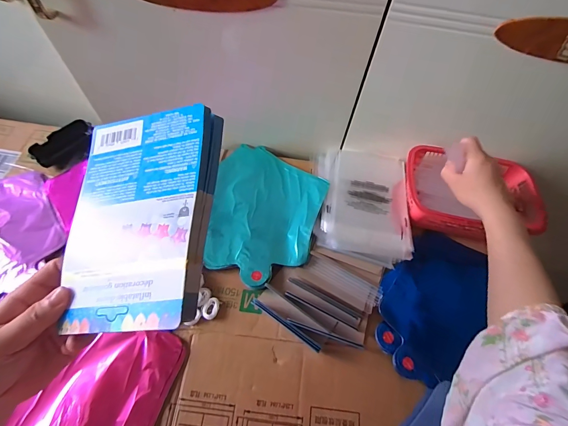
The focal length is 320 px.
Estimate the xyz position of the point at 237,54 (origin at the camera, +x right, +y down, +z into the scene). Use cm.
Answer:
(-8.8, -30.0, 59.8)

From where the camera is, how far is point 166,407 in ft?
1.363

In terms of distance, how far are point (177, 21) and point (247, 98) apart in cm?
17.9

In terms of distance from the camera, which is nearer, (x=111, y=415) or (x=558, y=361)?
(x=558, y=361)

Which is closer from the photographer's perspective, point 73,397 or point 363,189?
point 73,397

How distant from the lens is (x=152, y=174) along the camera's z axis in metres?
0.261

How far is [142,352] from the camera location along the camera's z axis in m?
0.429

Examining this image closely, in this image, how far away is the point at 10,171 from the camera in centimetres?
57.9

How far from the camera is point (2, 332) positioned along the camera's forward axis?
225 mm

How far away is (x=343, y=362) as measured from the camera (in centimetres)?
45.0

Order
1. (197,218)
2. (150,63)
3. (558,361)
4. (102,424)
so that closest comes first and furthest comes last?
(197,218)
(558,361)
(102,424)
(150,63)

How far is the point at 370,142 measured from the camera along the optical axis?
0.691m

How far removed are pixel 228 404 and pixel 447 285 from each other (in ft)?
1.446

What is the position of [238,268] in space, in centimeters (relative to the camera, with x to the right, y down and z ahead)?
(-7.3, 8.8, 49.9)

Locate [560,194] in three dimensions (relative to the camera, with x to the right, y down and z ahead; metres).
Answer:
(0.559, -0.038, 0.641)

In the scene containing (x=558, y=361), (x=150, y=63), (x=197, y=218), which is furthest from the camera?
(x=150, y=63)

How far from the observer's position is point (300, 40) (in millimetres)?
630

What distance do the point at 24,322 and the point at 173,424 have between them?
269 mm

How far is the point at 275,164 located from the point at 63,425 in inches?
19.12

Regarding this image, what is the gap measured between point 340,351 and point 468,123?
521 mm

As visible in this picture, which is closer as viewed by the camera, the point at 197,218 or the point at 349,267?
the point at 197,218

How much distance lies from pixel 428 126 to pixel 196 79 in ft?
1.552

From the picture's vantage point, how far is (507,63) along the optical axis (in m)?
0.566
